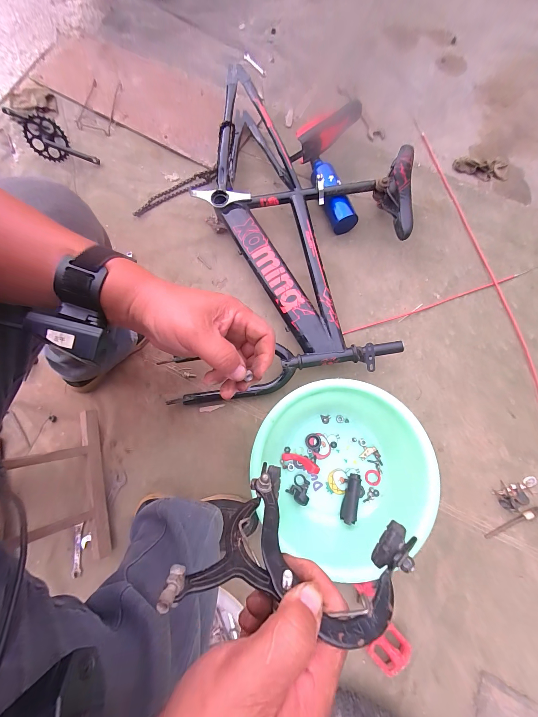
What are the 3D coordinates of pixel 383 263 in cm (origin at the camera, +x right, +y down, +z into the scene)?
(30.5, -25.3, 73.1)

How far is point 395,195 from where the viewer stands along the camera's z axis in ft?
2.244

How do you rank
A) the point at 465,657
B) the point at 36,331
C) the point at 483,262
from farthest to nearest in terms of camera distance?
the point at 483,262 > the point at 465,657 > the point at 36,331

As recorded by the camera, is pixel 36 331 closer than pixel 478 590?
Yes

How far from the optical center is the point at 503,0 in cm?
78.6

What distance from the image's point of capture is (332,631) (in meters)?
0.154

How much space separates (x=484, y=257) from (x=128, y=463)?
105.2 cm

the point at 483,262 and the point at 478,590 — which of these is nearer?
the point at 478,590

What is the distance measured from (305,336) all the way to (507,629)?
0.744 metres

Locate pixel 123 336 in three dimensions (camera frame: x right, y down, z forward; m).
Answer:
(-0.299, -0.046, 0.565)

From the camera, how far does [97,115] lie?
884 millimetres

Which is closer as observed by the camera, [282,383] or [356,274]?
[282,383]

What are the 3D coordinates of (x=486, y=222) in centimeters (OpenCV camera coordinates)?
(60.1, -37.5, 75.8)

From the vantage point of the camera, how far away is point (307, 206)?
0.725 metres

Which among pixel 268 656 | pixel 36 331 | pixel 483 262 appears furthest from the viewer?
pixel 483 262

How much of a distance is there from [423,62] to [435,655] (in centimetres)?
151.6

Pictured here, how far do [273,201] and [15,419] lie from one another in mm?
836

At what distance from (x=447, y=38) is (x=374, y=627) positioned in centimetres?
139.9

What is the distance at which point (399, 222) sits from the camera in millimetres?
662

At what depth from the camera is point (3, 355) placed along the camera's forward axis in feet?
1.033

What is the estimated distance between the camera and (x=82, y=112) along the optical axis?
90.1 centimetres

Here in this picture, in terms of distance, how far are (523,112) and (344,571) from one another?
1296 millimetres

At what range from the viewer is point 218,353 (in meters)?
0.225
